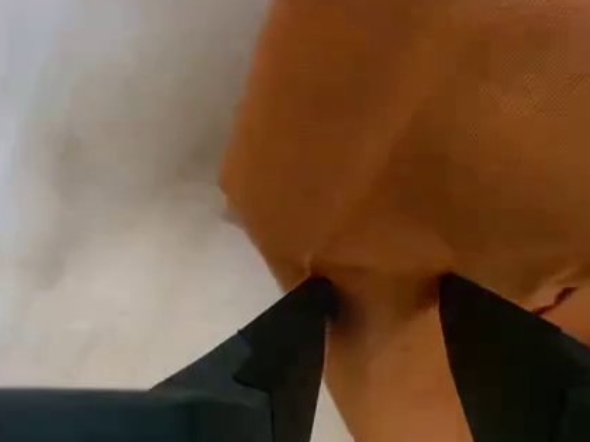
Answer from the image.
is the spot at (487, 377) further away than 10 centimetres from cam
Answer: no
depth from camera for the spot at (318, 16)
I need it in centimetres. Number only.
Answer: 9.2
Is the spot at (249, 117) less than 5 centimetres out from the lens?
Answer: no
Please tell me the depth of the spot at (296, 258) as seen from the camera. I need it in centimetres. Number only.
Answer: 11.4
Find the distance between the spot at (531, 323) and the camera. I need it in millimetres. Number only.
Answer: 74
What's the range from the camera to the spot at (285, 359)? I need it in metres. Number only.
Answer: 0.066
